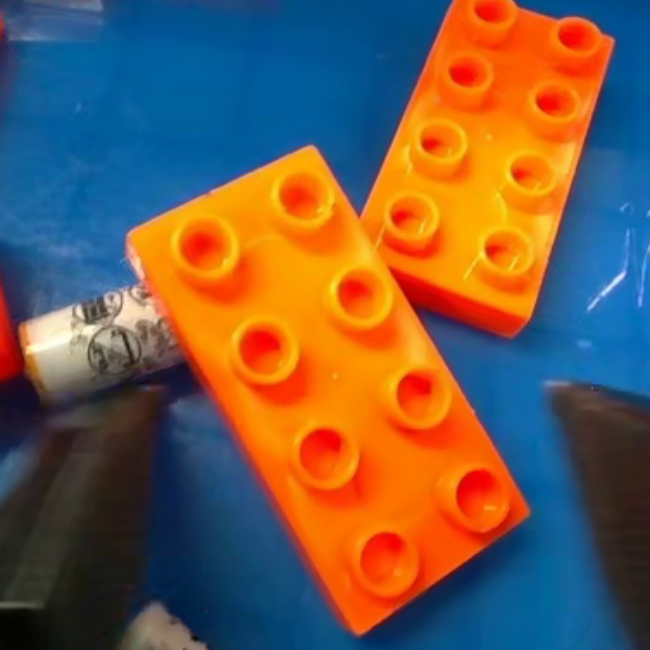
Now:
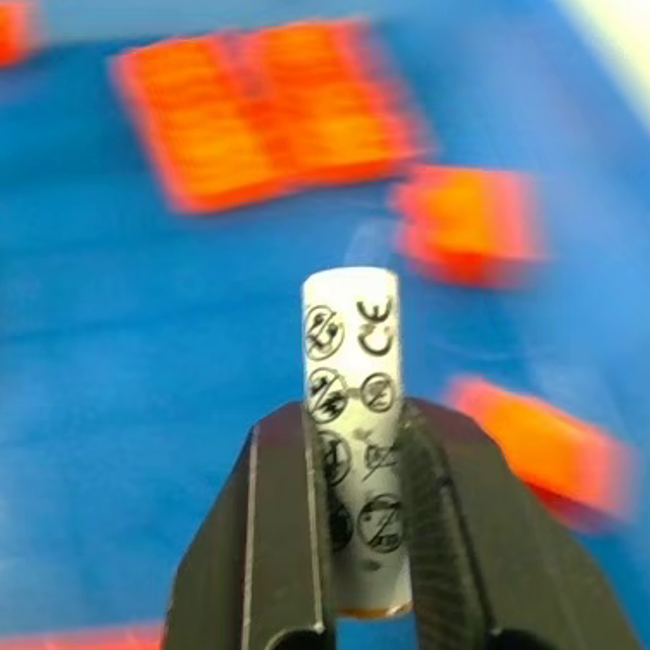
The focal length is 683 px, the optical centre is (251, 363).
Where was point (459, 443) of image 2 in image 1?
on the gripper
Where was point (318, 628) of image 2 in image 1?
on the gripper
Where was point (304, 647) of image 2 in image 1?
on the gripper
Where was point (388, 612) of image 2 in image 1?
on the gripper
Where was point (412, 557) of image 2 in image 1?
on the gripper
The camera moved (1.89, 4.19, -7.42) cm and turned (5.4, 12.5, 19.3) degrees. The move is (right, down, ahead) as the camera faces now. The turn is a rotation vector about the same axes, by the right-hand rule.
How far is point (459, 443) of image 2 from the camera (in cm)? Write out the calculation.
Match in image 1: it moves with the camera, so can't triangulate
Depth ≈ 8.0 cm
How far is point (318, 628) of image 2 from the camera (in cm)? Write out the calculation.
Match in image 1: it moves with the camera, so can't triangulate
Depth ≈ 5.9 cm
